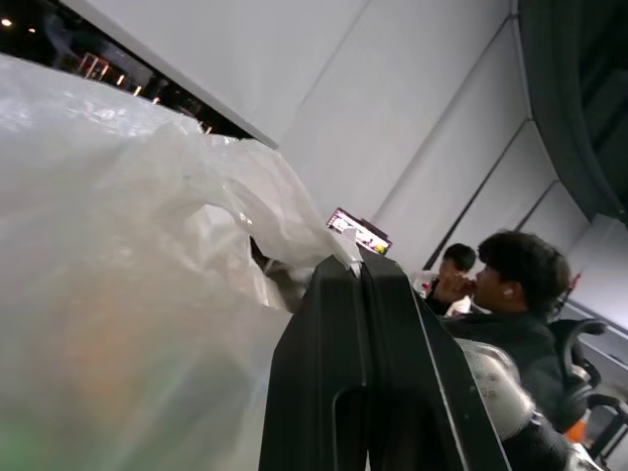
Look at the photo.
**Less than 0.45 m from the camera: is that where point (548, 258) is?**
no

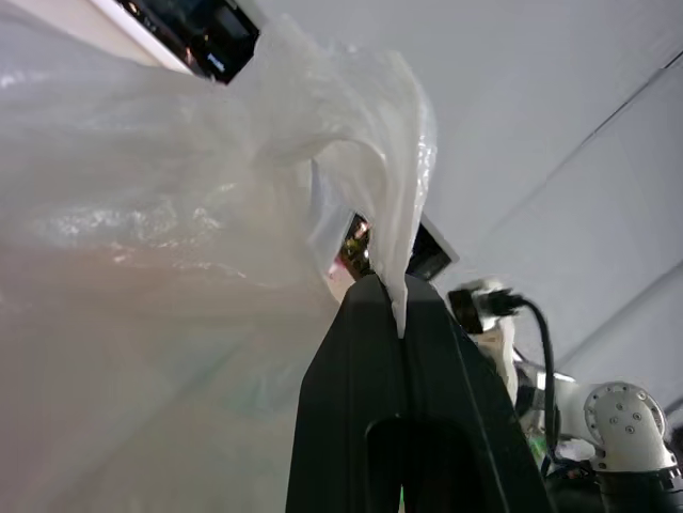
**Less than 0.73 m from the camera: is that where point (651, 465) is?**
yes

